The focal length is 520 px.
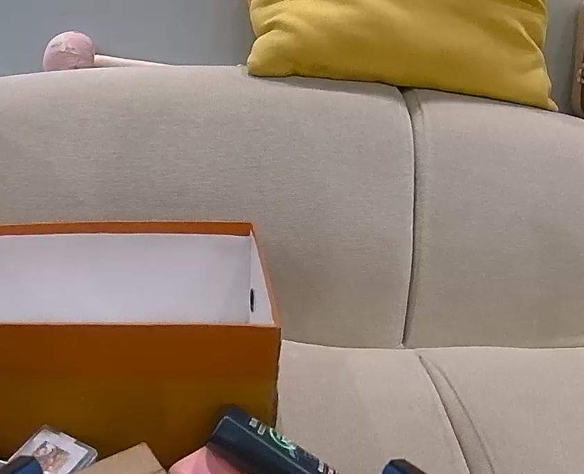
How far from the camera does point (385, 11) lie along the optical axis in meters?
0.59

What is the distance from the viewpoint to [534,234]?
0.60 m

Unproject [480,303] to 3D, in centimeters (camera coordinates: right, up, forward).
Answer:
(22.4, -7.1, 59.5)

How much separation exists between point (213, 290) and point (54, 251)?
0.538 feet

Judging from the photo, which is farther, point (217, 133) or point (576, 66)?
point (576, 66)

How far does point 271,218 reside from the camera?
1.869 feet

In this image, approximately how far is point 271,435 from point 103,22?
2.096ft

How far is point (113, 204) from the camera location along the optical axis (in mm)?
551

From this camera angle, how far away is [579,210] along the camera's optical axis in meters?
0.61

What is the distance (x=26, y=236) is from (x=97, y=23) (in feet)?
1.25

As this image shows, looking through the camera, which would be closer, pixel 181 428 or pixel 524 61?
pixel 181 428

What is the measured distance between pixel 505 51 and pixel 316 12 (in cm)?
25.4

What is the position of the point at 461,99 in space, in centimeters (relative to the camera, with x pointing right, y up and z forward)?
(21.7, 18.1, 63.6)

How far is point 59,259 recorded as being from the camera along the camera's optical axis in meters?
0.49

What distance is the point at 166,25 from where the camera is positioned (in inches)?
27.65

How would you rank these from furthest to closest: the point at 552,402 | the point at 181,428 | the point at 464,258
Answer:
the point at 464,258 → the point at 552,402 → the point at 181,428

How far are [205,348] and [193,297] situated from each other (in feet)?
0.70

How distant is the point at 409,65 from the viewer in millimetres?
612

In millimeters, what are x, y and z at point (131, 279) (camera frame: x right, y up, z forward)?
(-158, -39, 503)

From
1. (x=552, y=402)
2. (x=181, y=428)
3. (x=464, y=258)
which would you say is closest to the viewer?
(x=181, y=428)

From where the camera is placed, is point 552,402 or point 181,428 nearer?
point 181,428

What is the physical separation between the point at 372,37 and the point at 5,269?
18.96 inches

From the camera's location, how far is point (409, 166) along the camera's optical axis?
0.59 m
